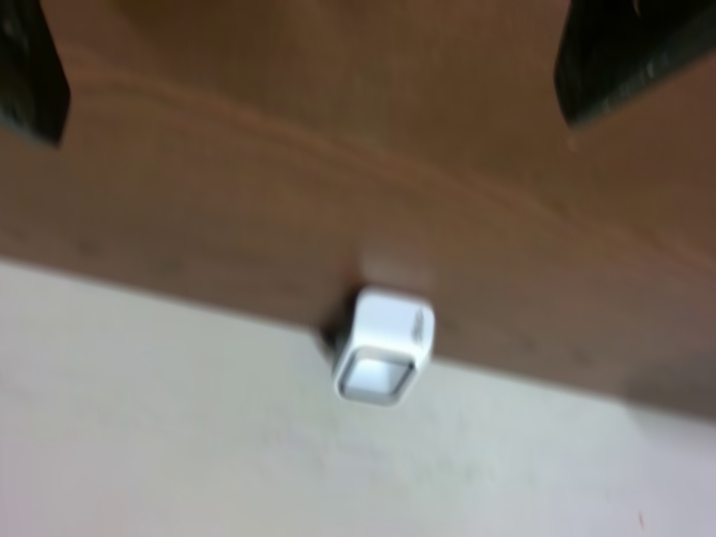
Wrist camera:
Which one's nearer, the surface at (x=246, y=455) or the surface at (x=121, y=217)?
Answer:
surface at (x=121, y=217)
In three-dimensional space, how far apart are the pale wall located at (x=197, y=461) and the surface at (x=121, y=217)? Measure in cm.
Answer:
28
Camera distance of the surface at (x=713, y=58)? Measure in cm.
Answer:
27
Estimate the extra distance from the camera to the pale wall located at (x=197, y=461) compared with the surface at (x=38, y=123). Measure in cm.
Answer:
44
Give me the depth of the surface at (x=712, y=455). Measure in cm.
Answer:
82
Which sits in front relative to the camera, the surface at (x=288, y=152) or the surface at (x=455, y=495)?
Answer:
surface at (x=288, y=152)
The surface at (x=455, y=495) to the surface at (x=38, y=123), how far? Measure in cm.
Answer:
65
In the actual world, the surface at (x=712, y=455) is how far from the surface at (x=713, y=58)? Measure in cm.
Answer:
79
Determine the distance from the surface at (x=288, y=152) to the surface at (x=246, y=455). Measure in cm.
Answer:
36
